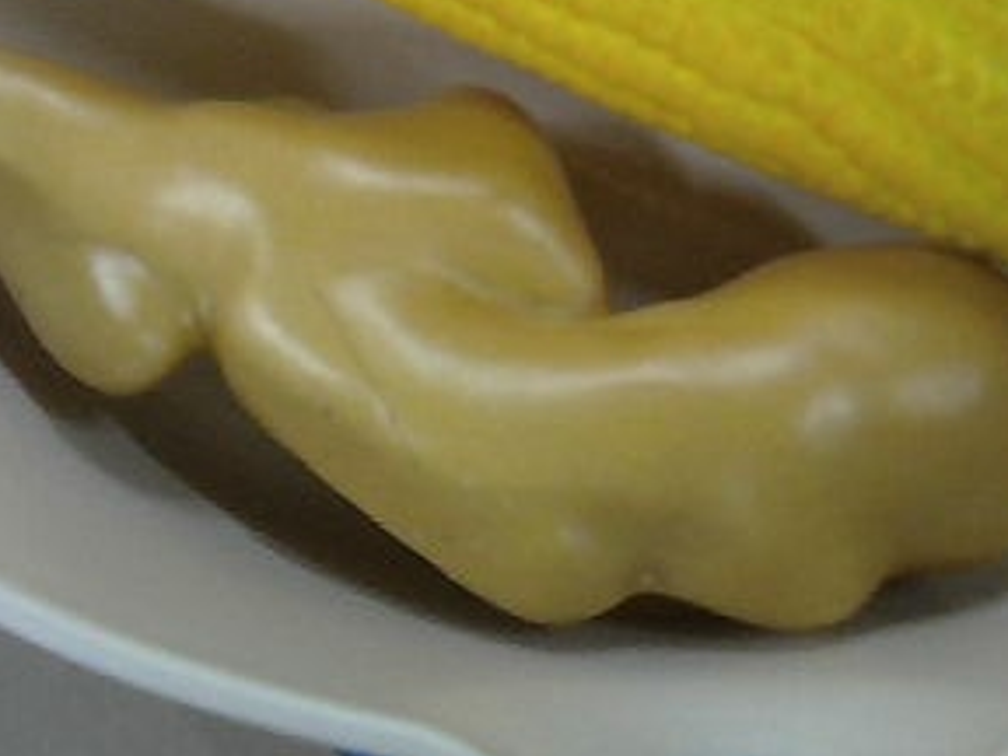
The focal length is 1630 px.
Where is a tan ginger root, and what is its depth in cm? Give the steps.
Position in the image: (806, 432)
Edge pixels: (370, 512), (510, 106)
Span in pixels = √((510 - 370)² + (512 - 106)²) = 429 px
Actual span ≈ 4.6 cm
Depth = focal length · actual span / span in pixels = 1630 · 4.6 / 429 = 17.5 cm
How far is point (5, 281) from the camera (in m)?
0.177
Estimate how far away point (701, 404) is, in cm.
16.2
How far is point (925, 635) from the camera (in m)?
0.162
